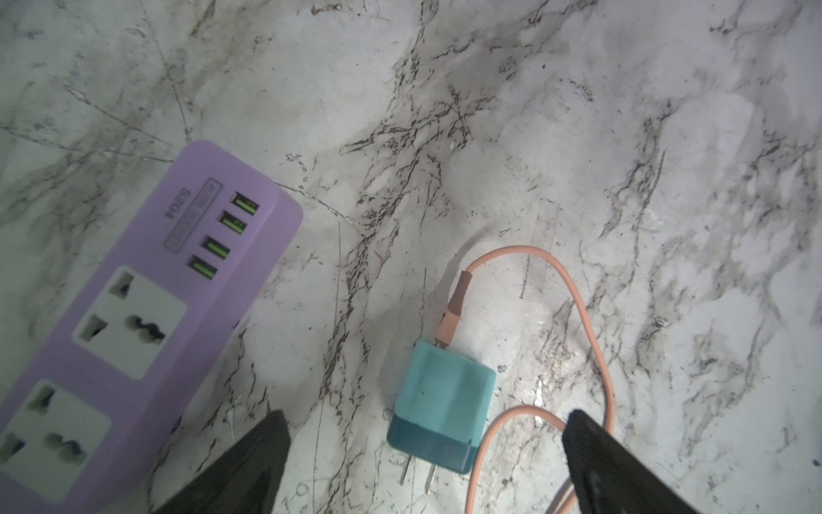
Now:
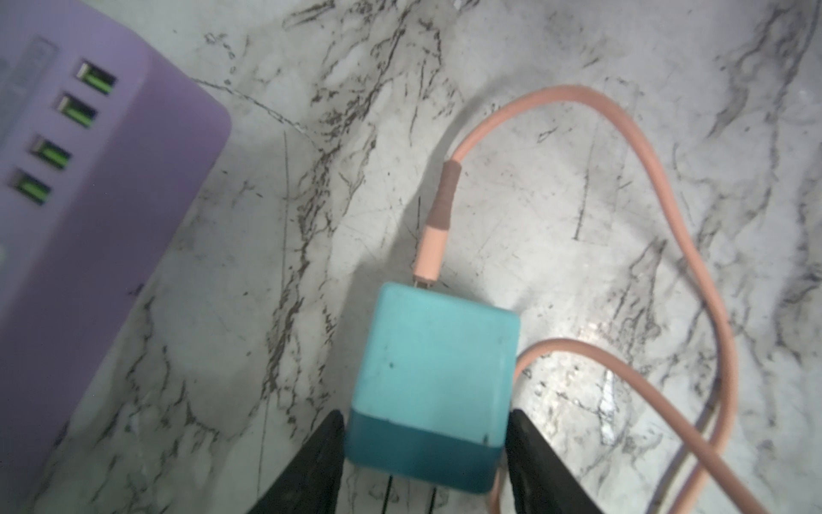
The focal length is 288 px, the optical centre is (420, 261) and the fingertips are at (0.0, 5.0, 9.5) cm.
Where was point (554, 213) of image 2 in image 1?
[508, 281]
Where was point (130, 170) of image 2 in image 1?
[256, 255]
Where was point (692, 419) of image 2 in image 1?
[588, 411]
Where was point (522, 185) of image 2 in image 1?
[490, 263]
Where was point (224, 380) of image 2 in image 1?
[293, 386]
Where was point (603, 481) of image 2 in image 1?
[535, 450]
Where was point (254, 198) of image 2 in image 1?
[317, 264]
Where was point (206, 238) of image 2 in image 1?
[283, 290]
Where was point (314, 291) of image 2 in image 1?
[355, 328]
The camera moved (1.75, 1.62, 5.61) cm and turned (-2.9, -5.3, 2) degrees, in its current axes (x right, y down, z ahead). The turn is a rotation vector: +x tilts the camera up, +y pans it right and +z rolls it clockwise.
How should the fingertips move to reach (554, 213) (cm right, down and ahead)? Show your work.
In image 1: (508, 281)
Lens distortion: small, but non-square pixels can throw off triangulation
Depth by eye ≈ 10.0 cm
Right of the camera = (x − centre x) × depth ÷ focal length = (554 − 420) × 10.0 ÷ 288 = 4.7 cm
Down from the camera = (y − centre y) × depth ÷ focal length = (213 − 261) × 10.0 ÷ 288 = -1.7 cm
From the fingertips = (right, down, depth) − fingertips = (4.7, -1.7, 10.0) − (0.0, 5.0, 9.5) = (4.7, -6.7, 0.5) cm
Between the fingers? no
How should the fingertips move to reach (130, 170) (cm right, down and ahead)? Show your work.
In image 1: (256, 255)
Lens distortion: small
Corrected for the turn = (256, 255) rotated by (2.9, 5.3, -2) degrees = (289, 246)
Disparity in x = 289 − 130 = 159 px
Pixels from centre = 289 − 420 = -131 px
Depth = (focal length × move right − pixels from centre × move ahead) ÷ disparity = (288 × 1.75 − (-131) × 5.61) ÷ 159 = (504 − (-734.91)) ÷ 159 = 1238.91 ÷ 159 = 7.8 cm
Right of the camera ≈ -7.9 cm
Down from the camera ≈ -2.3 cm
From the fingertips = (right, down, depth) − fingertips = (-7.9, -2.3, 7.8) − (0.0, 5.0, 9.5) = (-7.9, -7.3, -1.7) cm
Between the fingers? no
